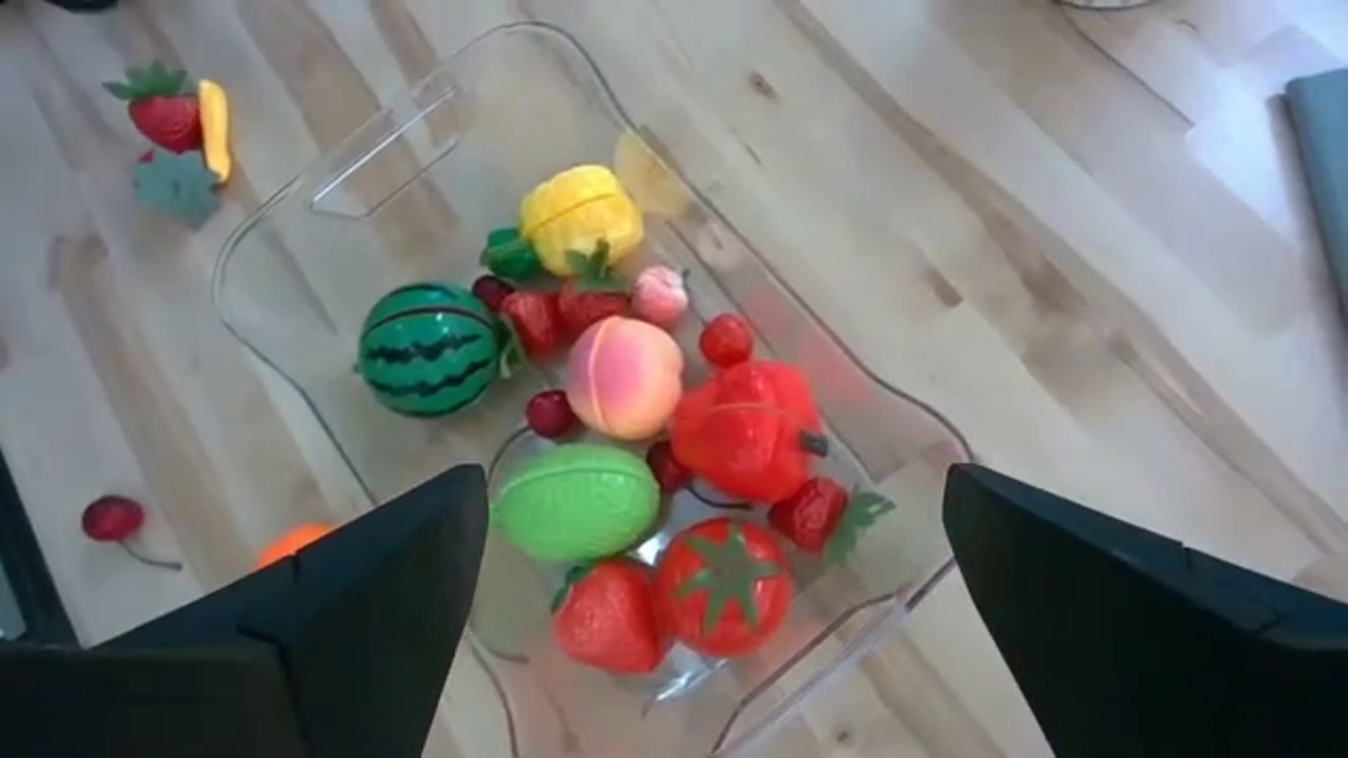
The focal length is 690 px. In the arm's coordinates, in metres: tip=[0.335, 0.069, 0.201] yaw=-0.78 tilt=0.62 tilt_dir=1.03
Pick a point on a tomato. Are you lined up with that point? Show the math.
Tomato: pixel (721, 586)
Where the gripper would land if lowered straight down: (770, 527)
Error right in the picture ≈ -0.019 m
Error up in the picture ≈ -0.023 m
Picture right, in the arm's axes = (cos(yaw), sin(yaw)) = (cos(-0.78), sin(-0.78)) = (0.711, -0.703)
Picture up, in the arm's axes = (-sin(yaw), cos(yaw)) = (0.703, 0.711)
Move = error right * picture right + error up * picture up = -0.019 * (0.711, -0.703) + (-0.023) * (0.703, 0.711) = (-0.030, -0.003) m
Goal = tip + move = (0.335, 0.069) + (-0.030, -0.003) = (0.305, 0.066) m
Length of the move = sqrt((-0.030)^2 + (-0.003)^2) = 0.030 m
Lined up (within 0.02 m)? 0.030 >= 0.02, so no
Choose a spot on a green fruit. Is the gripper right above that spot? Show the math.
Green fruit: pixel (573, 502)
Where the gripper would land if lowered straight down: (770, 527)
Error right in the picture ≈ -0.078 m
Error up in the picture ≈ 0.009 m
Picture right, in the arm's axes = (cos(yaw), sin(yaw)) = (cos(-0.78), sin(-0.78)) = (0.711, -0.703)
Picture up, in the arm's axes = (-sin(yaw), cos(yaw)) = (0.703, 0.711)
Move = error right * picture right + error up * picture up = -0.078 * (0.711, -0.703) + 0.009 * (0.703, 0.711) = (-0.049, 0.061) m
Goal = tip + move = (0.335, 0.069) + (-0.049, 0.061) = (0.286, 0.130) m
Length of the move = sqrt((-0.049)^2 + 0.061^2) = 0.078 m
Lined up (within 0.02 m)? 0.078 >= 0.02, so no
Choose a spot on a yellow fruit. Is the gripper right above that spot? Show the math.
Yellow fruit: pixel (580, 217)
Where the gripper would land if lowered straight down: (770, 527)
Error right in the picture ≈ -0.080 m
Error up in the picture ≈ 0.135 m
Picture right, in the arm's axes = (cos(yaw), sin(yaw)) = (cos(-0.78), sin(-0.78)) = (0.711, -0.703)
Picture up, in the arm's axes = (-sin(yaw), cos(yaw)) = (0.703, 0.711)
Move = error right * picture right + error up * picture up = -0.080 * (0.711, -0.703) + 0.135 * (0.703, 0.711) = (0.038, 0.152) m
Goal = tip + move = (0.335, 0.069) + (0.038, 0.152) = (0.373, 0.221) m
Length of the move = sqrt(0.038^2 + 0.152^2) = 0.157 m
Lined up (within 0.02 m)? 0.157 >= 0.02, so no
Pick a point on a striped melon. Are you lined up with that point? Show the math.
Striped melon: pixel (426, 350)
Where the gripper would land if lowered straight down: (770, 527)
Error right in the picture ≈ -0.142 m
Error up in the picture ≈ 0.073 m
Picture right, in the arm's axes = (cos(yaw), sin(yaw)) = (cos(-0.78), sin(-0.78)) = (0.711, -0.703)
Picture up, in the arm's axes = (-sin(yaw), cos(yaw)) = (0.703, 0.711)
Move = error right * picture right + error up * picture up = -0.142 * (0.711, -0.703) + 0.073 * (0.703, 0.711) = (-0.050, 0.152) m
Goal = tip + move = (0.335, 0.069) + (-0.050, 0.152) = (0.285, 0.221) m
Length of the move = sqrt((-0.050)^2 + 0.152^2) = 0.160 m
Lined up (within 0.02 m)? 0.160 >= 0.02, so no
